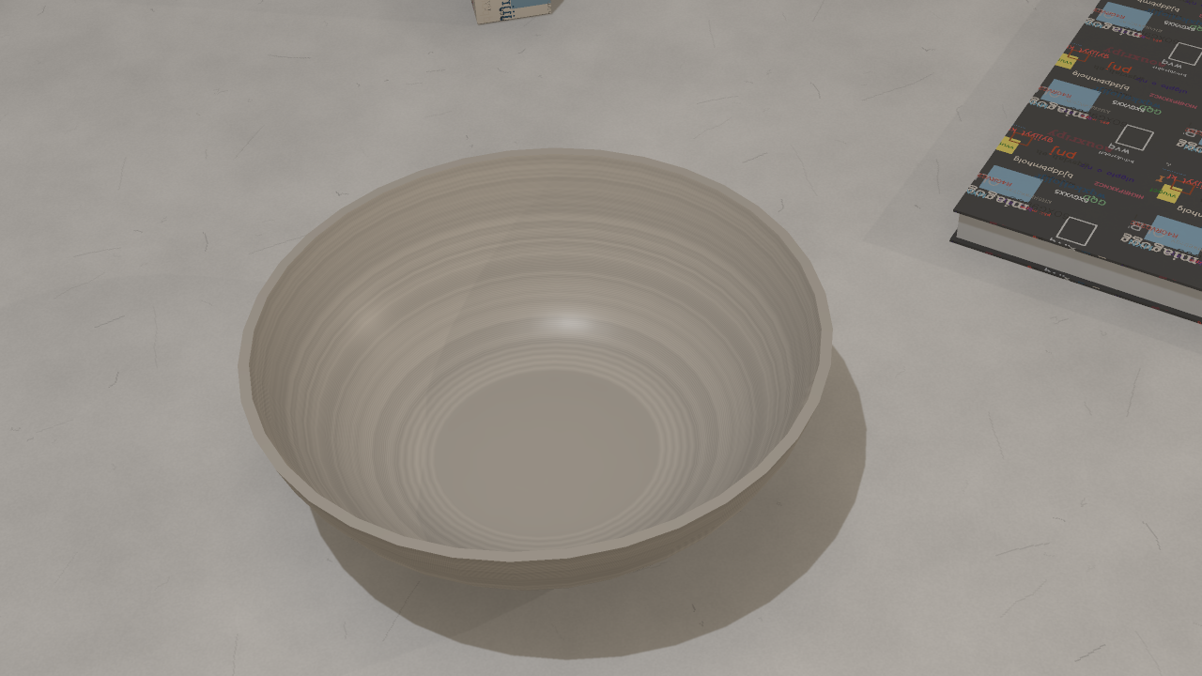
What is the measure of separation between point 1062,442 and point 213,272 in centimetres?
27.5

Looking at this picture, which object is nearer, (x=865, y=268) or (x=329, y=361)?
(x=329, y=361)

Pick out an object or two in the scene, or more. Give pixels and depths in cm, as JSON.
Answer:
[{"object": "bowl", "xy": [536, 365], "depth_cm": 52.5}]

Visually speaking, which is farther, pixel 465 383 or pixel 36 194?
pixel 36 194

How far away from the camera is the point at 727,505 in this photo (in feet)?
1.38

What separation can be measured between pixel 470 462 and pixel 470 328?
0.05m

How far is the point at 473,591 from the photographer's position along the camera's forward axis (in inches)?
18.47

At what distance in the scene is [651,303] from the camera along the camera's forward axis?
52.5 centimetres

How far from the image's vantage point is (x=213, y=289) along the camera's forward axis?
0.56 m

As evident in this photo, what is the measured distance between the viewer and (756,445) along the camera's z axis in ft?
1.56

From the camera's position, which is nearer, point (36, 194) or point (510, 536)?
point (510, 536)

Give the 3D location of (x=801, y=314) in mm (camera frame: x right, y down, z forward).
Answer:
(56, -6, 480)

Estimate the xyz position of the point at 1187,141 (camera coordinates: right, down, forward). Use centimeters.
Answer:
(19.5, -6.5, 57.4)

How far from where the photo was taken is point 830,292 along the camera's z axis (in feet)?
1.80

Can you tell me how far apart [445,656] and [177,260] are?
7.54 inches

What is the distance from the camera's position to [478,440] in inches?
19.84

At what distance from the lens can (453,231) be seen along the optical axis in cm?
52.7

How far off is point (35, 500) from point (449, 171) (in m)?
0.15
